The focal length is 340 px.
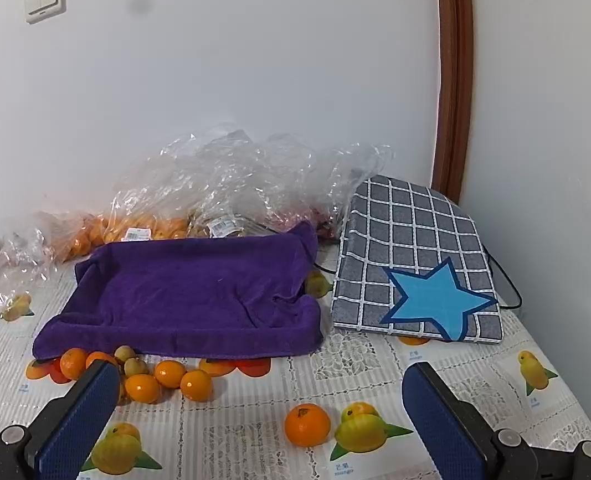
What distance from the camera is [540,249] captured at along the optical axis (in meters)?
0.474

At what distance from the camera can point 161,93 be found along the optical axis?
566 mm

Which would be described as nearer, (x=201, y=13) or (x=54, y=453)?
(x=54, y=453)

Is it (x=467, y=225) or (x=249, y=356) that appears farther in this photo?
(x=467, y=225)

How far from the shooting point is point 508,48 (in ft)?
1.510

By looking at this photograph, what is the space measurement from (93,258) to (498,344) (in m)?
0.616

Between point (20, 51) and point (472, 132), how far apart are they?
0.944m

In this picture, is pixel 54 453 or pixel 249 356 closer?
pixel 54 453

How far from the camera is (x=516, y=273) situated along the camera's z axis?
53.8 cm

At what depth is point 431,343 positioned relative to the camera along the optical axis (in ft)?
1.288

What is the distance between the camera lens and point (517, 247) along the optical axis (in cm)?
53.3

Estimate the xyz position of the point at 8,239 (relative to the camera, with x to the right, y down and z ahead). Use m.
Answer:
(-0.526, -0.013, 0.467)

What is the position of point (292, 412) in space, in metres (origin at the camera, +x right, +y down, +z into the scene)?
(0.000, 0.158, 0.287)

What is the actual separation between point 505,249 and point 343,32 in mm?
514

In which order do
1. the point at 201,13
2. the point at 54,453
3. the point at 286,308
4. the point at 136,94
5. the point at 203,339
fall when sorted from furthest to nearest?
the point at 136,94 → the point at 201,13 → the point at 286,308 → the point at 203,339 → the point at 54,453

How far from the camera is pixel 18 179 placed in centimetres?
56.4

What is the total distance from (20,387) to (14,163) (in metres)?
0.514

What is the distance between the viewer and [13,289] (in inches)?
17.08

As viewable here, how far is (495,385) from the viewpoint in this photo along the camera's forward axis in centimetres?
32.8

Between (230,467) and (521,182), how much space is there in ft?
2.012

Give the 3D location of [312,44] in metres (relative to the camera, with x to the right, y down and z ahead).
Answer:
(0.040, -0.373, 0.576)

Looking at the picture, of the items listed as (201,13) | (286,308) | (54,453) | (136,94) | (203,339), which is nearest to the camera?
(54,453)

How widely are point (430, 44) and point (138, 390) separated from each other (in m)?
0.791
